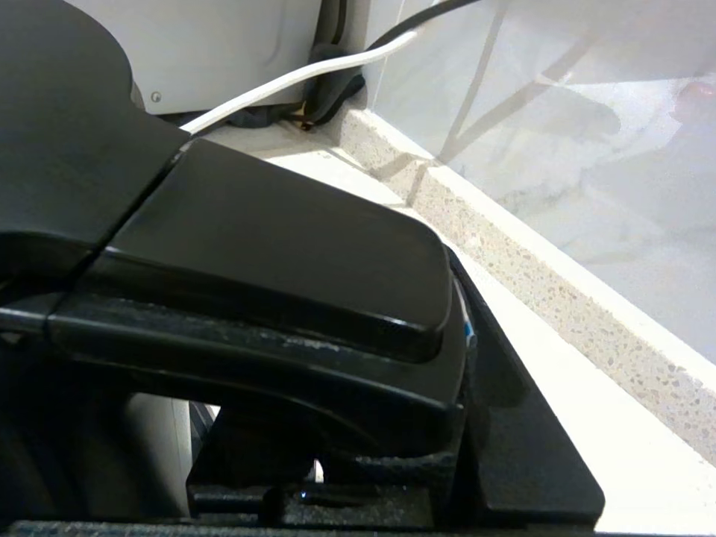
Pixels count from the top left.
What's the range from the camera to pixel column 637, row 374? (Unit: inches) Leave out the unit. 12.7
What depth does the camera see pixel column 553, row 130 at? (Unit: inches) Leave out the unit. 13.7
How far back from the lens is pixel column 638, row 176? (Unit: inches) Leave out the unit. 12.4
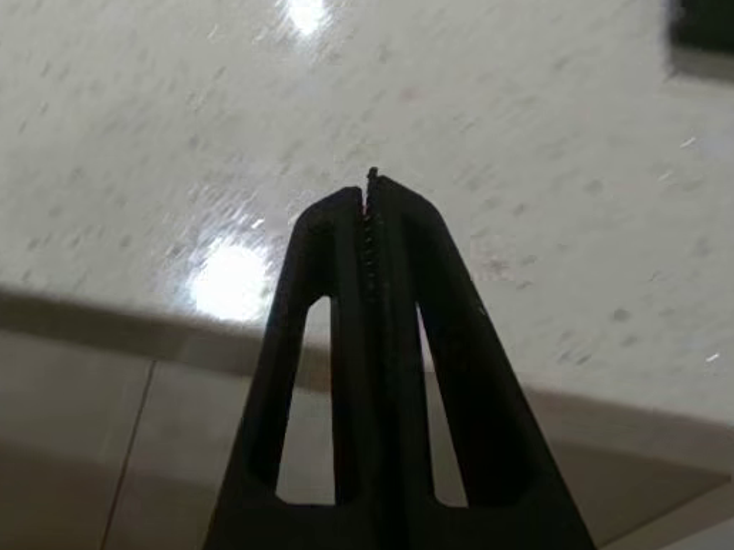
What's the range from the camera to pixel column 677, row 191? (Unit: inches) Leave out the unit. 9.9
What depth does the camera see pixel column 471, row 211 at? (Unit: inches) Leave out the unit. 9.7
How far back from the lens is pixel column 659, row 0? (Unit: inches) Leave out the unit. 11.0
